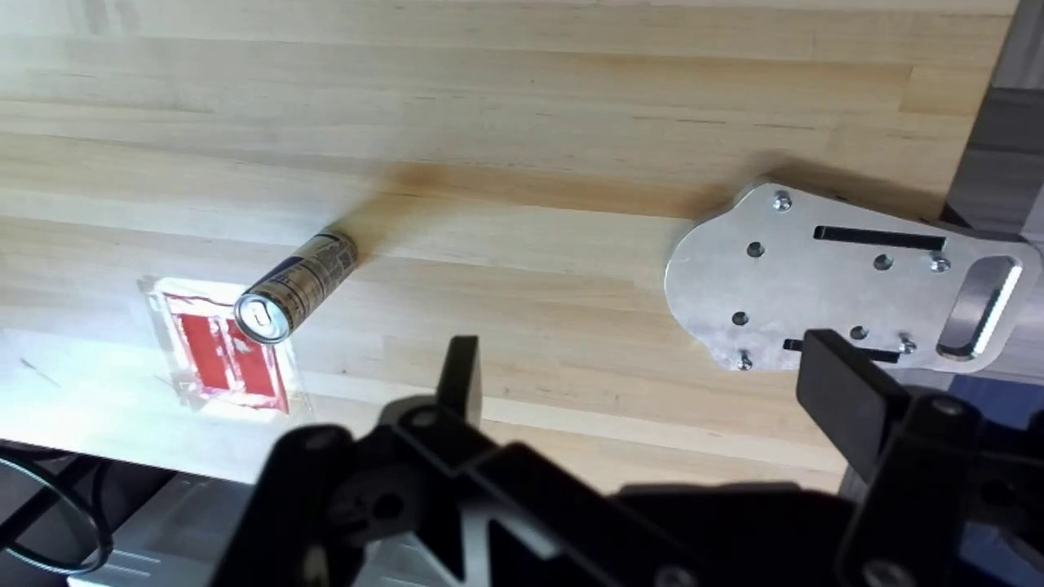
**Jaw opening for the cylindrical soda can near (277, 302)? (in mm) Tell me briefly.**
The true width of the cylindrical soda can near (277, 302) is 50 millimeters.

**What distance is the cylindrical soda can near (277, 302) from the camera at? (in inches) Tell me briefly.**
The distance from the camera to the cylindrical soda can near (277, 302) is 19.8 inches.

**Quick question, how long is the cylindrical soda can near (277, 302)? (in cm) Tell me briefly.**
Measured along its longest side, the cylindrical soda can near (277, 302) is about 13.7 centimeters.

